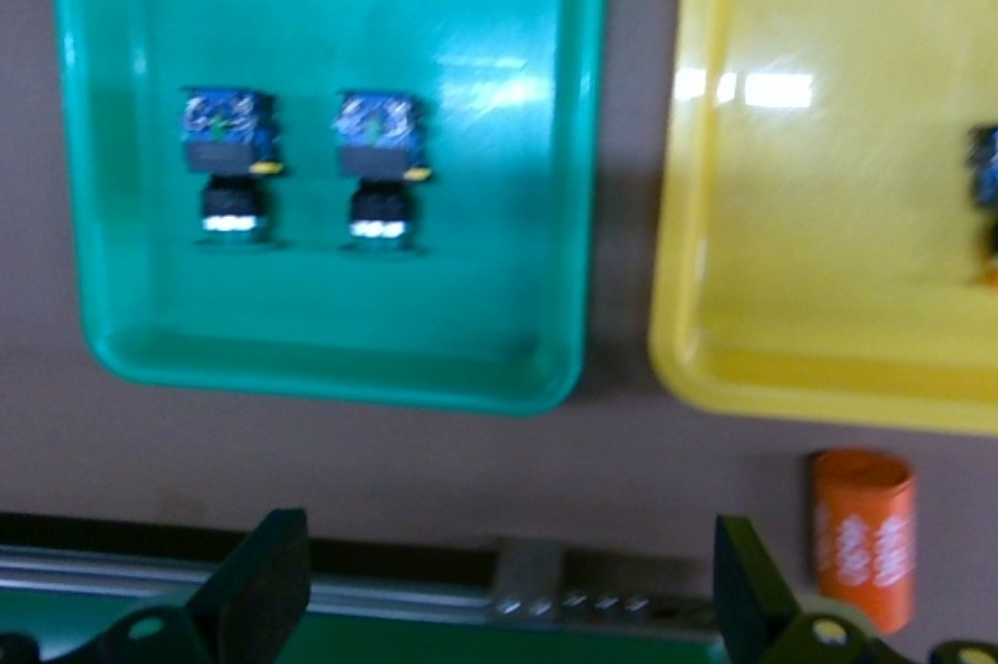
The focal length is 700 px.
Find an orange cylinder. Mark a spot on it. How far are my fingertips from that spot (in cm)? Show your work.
Where the fingertips would meet: pixel (517, 532), depth ~ 16.4 cm
Orange cylinder: pixel (864, 487), depth ~ 33.3 cm
Ahead = object depth - fingertip depth = 33.3 - 16.4 = 16.9 cm
Right of the fingertips ~ 15.6 cm
Down from the fingertips ~ 4.1 cm
Total distance = sqrt(ahead**2 + right**2 + down**2) = sqrt(16.9**2 + 15.6**2 + 4.1**2) = 23.4 cm
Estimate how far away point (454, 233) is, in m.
0.350
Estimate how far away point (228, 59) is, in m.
0.339
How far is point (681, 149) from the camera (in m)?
0.307
